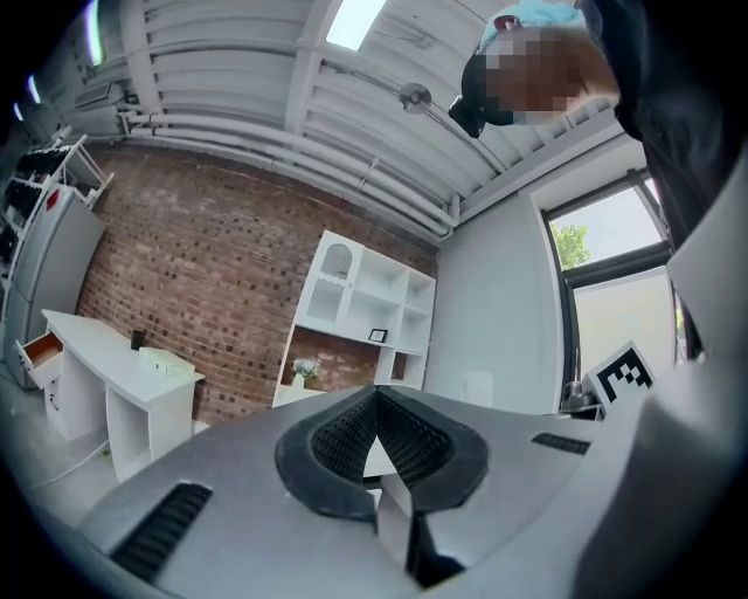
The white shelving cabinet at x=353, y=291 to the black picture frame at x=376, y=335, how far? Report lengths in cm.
39.9 cm
